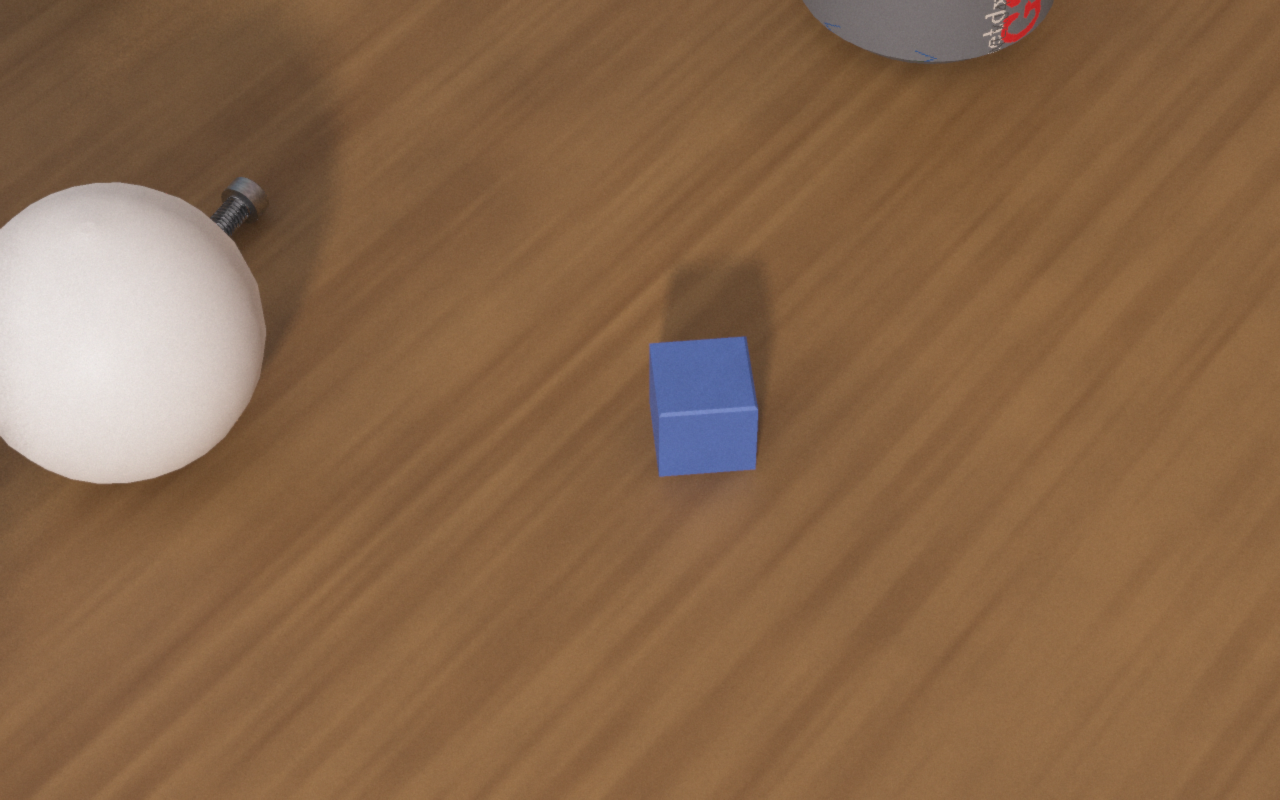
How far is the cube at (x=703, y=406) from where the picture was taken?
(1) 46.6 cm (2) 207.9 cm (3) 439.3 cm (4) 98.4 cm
1

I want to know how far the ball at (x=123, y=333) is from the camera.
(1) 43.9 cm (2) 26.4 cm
1

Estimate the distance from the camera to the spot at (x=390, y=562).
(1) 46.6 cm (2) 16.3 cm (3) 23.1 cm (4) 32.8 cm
1

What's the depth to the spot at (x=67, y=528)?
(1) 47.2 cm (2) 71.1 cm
1

